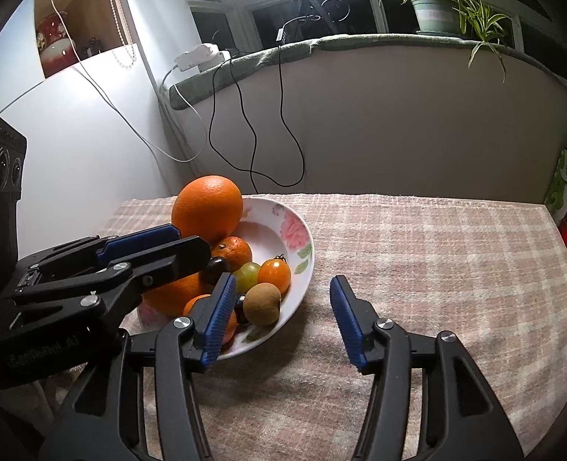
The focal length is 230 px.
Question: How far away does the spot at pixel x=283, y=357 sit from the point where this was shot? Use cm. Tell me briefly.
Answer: About 14.8 centimeters.

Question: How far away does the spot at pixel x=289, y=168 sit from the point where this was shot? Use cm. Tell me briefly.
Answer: About 57.8 centimeters.

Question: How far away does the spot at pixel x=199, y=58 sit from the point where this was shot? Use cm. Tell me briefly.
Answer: About 42.6 centimeters.

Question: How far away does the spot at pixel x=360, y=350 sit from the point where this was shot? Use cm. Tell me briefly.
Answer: About 7.0 centimeters.

